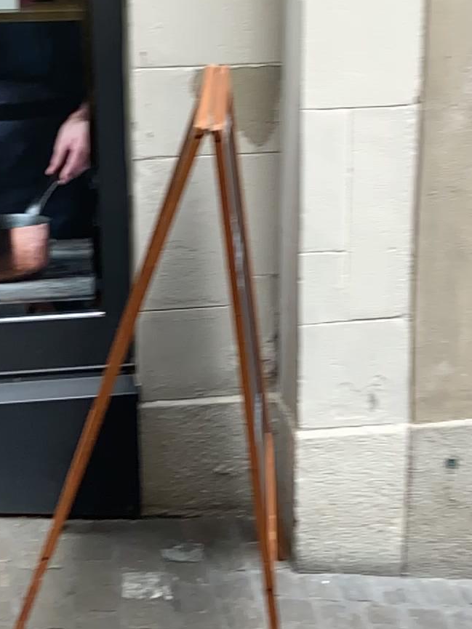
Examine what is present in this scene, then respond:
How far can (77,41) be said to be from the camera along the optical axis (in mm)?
2539

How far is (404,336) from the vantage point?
8.54 feet

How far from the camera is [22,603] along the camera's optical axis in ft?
7.81

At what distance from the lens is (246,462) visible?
240 centimetres

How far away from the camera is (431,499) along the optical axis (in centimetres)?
277

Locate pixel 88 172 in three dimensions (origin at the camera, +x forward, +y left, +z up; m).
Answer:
(2.63, 0.34, 0.32)

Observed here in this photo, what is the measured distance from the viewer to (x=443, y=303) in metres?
2.61

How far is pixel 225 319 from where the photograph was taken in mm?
2717

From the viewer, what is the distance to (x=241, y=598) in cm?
259

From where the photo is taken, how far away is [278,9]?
253cm

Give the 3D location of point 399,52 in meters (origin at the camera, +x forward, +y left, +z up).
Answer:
(2.39, -0.34, 0.54)
